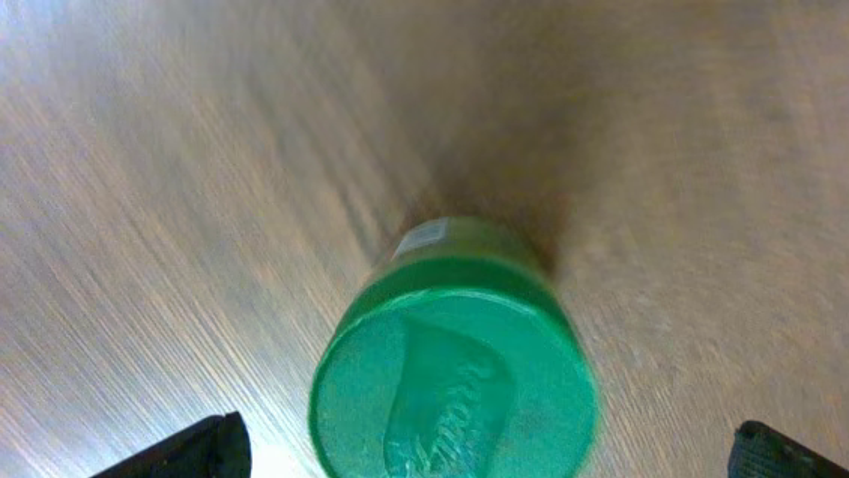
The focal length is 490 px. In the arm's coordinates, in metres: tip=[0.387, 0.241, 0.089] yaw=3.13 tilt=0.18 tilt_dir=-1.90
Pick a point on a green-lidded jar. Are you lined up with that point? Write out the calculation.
Green-lidded jar: at (453, 414)
Where the gripper would land: (472, 409)
Offset right in the picture ≈ -0.004 m
Offset up in the picture ≈ -0.001 m
Picture right, in the arm's axes = (cos(yaw), sin(yaw)) = (cos(3.13), sin(3.13)) = (-1.000, 0.012)
Picture up, in the arm's axes = (-sin(yaw), cos(yaw)) = (-0.012, -1.000)
Move = offset right × picture right + offset up × picture up = -0.004 × (-1.000, 0.012) + (-0.001) × (-0.012, -1.000) = (0.004, 0.001) m
Goal = tip + move = (0.387, 0.241) + (0.004, 0.001) = (0.391, 0.242) m
Distance to move = √(0.004² + 0.001²) = 0.004 m
Lined up (within 0.02 m)? 0.004 < 0.02, so yes
